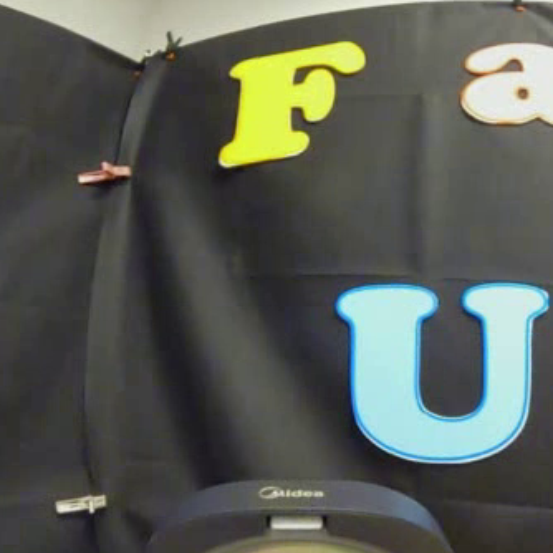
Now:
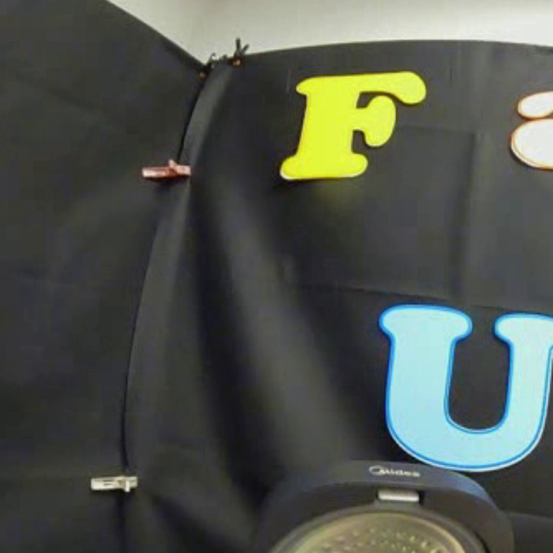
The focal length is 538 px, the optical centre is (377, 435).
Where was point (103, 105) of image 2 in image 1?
[29, 116]
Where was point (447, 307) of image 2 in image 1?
[409, 284]
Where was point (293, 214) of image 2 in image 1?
[237, 202]
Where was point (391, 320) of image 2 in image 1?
[350, 304]
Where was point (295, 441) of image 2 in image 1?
[260, 444]
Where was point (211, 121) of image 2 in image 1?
[148, 118]
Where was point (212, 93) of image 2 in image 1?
[147, 90]
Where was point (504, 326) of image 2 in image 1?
[473, 300]
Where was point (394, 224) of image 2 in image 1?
[344, 200]
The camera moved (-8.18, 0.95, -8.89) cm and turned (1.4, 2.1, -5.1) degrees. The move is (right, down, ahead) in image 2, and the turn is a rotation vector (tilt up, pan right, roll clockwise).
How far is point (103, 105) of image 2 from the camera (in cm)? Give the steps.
Match in image 1: (29, 116)
Lens distortion: too large to triangulate
Estimated depth: about 75.5 cm
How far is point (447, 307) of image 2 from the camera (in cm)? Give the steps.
Match in image 1: (409, 284)
Lens distortion: too large to triangulate
Estimated depth: about 92.4 cm
